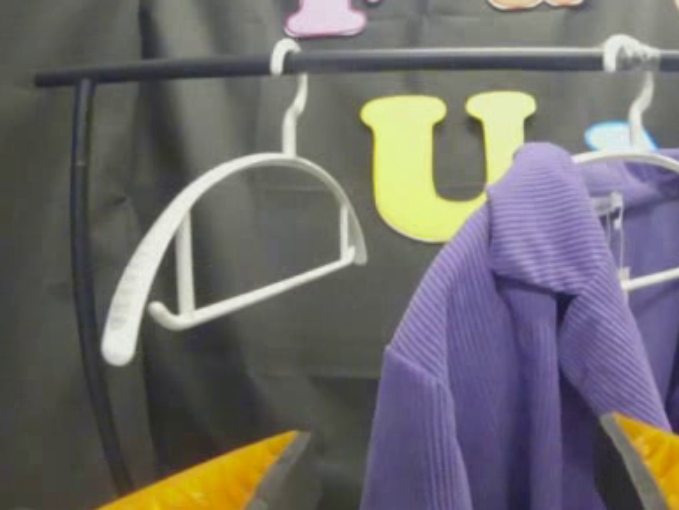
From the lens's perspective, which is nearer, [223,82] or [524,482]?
[524,482]

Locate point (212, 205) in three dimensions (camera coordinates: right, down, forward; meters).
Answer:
(-0.259, -0.105, 1.122)

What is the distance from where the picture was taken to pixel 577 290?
26.9 centimetres

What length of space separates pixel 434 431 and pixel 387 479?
4.1cm

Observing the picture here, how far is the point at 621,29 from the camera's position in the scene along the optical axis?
94.3 centimetres

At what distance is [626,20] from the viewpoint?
94.0 centimetres

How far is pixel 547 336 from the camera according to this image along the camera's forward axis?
27.7 cm

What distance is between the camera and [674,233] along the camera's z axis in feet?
1.350

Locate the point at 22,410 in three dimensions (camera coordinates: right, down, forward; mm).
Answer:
(-606, 360, 916)

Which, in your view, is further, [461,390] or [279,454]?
[461,390]

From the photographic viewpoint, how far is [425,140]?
1.028 m

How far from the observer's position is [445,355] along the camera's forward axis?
26.3 centimetres

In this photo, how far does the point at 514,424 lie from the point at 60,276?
3.191ft

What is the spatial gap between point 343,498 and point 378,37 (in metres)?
1.034

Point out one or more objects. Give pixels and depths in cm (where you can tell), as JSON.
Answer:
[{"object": "purple ribbed jacket", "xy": [524, 420], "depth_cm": 28.6}, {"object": "black rail", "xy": [524, 59], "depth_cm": 36.8}, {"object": "empty white hanger", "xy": [224, 237]}]

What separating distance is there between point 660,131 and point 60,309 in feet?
3.988

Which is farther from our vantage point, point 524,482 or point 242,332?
point 242,332

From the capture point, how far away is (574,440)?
0.928ft
